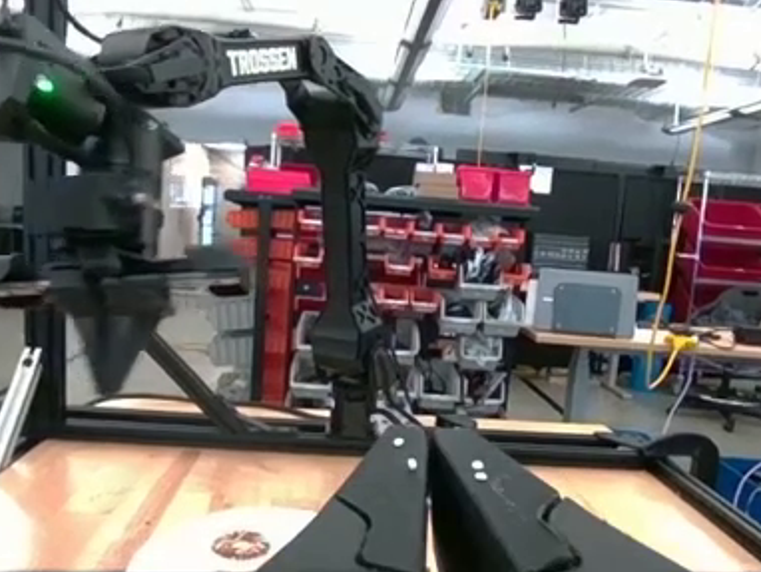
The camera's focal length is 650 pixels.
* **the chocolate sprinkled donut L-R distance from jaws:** Left: 102 mm.
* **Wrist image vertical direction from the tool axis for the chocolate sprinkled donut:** Down.
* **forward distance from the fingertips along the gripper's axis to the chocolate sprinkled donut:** 309 mm.
